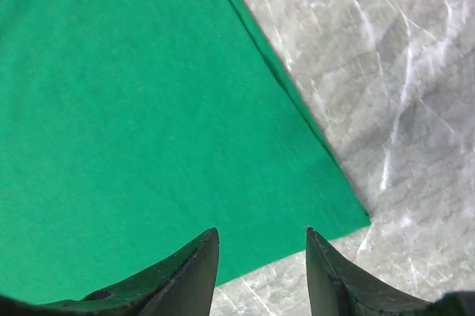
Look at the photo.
**Question:** How far apart are the fingertips and the green cloth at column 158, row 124?
**Answer:** Around 11.7 centimetres, I'd say.

